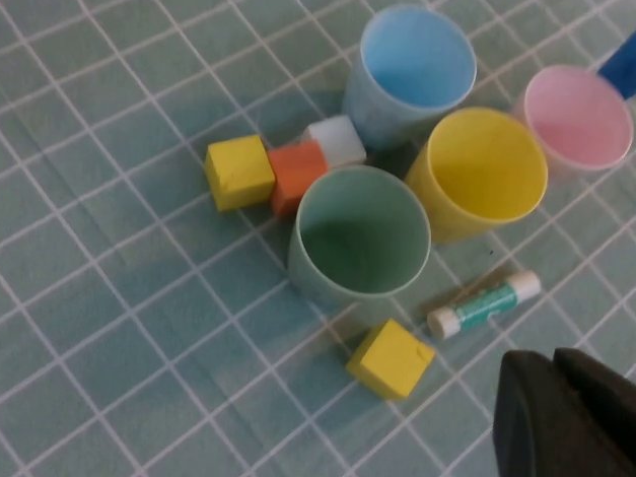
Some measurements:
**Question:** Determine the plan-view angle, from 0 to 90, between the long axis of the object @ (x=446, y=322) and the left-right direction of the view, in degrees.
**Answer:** 26

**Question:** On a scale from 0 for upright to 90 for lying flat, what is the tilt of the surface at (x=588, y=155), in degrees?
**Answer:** 24

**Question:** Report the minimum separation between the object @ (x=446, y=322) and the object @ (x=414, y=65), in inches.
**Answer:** 4

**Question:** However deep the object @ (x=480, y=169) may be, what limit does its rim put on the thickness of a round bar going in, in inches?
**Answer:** 3

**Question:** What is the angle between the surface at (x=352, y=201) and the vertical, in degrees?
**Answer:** 4

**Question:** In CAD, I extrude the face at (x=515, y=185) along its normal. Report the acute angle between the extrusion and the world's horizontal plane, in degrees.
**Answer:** 7

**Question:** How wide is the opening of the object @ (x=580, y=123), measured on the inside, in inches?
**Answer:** 3

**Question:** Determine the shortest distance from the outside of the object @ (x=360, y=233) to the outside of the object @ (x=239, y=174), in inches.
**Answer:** 1

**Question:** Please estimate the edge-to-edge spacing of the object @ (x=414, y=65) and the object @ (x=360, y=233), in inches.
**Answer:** 2

